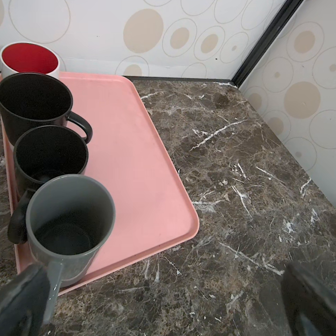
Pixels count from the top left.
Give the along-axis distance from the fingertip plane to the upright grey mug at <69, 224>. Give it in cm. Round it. 18 centimetres.
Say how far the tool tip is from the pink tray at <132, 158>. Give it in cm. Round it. 35 centimetres.
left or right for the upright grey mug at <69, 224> Left.
